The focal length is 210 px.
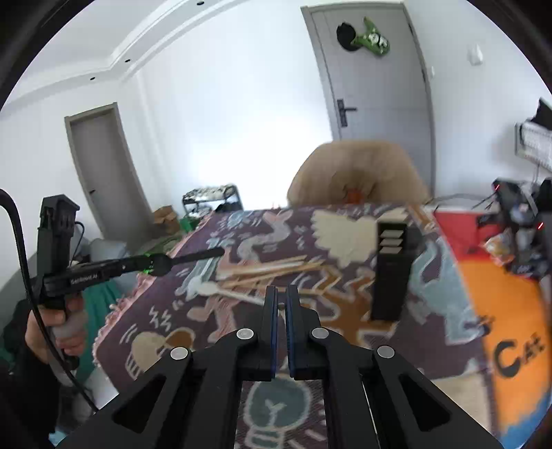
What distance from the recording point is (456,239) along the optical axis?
13.89 inches

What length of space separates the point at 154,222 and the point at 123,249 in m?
1.370

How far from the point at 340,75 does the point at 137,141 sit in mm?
2414

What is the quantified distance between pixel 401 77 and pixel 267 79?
1.078 meters

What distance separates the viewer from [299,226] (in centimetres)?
54.0

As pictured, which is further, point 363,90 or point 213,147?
point 213,147

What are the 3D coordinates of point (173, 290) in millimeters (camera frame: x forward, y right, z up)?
(416, -233, -115)

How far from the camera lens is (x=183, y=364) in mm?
54

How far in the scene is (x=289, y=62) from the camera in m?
1.265

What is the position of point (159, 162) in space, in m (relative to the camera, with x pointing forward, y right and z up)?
(2.198, -1.474, 0.930)

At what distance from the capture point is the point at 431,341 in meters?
0.202

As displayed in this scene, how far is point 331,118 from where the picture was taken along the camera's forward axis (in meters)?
1.450

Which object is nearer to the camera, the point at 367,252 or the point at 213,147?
the point at 367,252

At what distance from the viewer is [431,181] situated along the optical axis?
4.687ft

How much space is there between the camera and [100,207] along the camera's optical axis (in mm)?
1811

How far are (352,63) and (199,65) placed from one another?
4.532 ft

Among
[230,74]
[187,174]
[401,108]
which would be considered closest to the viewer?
[401,108]

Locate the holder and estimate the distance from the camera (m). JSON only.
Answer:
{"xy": [391, 269], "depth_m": 0.209}
